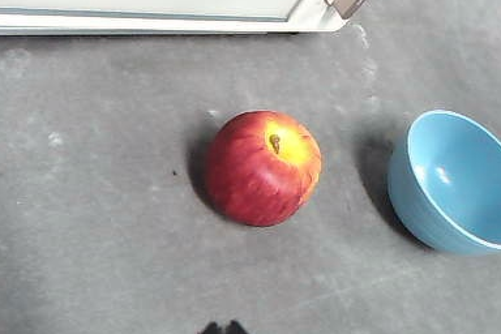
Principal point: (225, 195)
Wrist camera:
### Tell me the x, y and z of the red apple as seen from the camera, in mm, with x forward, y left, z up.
(363, -24, 16)

